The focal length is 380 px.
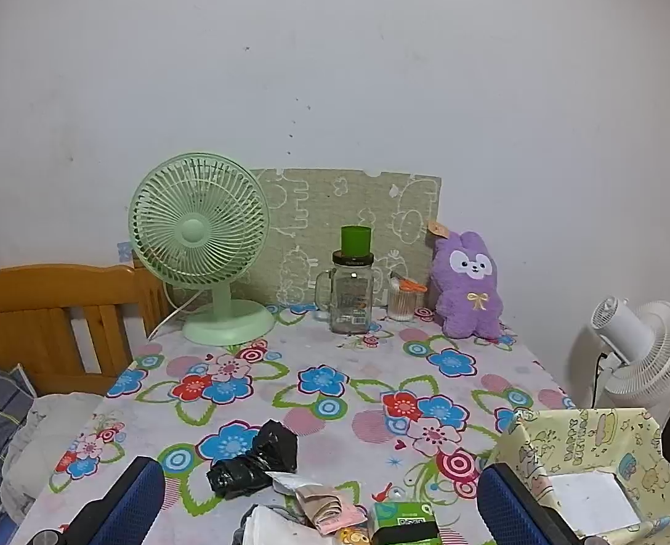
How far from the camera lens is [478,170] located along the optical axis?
0.733 meters

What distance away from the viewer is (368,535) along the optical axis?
246 mm

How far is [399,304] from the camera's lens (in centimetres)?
72.7

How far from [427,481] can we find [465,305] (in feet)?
1.256

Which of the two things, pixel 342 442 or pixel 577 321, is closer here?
pixel 342 442

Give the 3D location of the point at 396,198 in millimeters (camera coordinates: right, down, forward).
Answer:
(123, -150, 748)

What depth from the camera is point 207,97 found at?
665 millimetres

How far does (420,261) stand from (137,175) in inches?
24.33

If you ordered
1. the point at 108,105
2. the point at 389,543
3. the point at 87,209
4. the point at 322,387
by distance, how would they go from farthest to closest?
1. the point at 87,209
2. the point at 108,105
3. the point at 322,387
4. the point at 389,543

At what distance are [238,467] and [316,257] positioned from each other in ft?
1.661

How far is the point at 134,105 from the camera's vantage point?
653 millimetres

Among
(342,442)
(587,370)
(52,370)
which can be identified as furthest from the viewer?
(587,370)

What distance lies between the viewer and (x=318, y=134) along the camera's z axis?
27.69 inches

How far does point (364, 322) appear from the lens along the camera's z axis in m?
0.666

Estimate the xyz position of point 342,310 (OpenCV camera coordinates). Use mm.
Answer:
(12, 66, 659)

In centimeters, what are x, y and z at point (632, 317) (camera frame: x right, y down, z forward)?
(67.1, 5.8, 65.9)

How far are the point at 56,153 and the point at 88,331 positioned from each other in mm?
439

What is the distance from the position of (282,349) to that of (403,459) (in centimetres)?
29.5

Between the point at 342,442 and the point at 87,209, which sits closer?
the point at 342,442

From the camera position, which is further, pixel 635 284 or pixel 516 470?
pixel 635 284

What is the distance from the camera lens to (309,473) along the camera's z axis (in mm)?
352

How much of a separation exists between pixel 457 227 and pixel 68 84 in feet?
2.985

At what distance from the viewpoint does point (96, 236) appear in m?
0.724
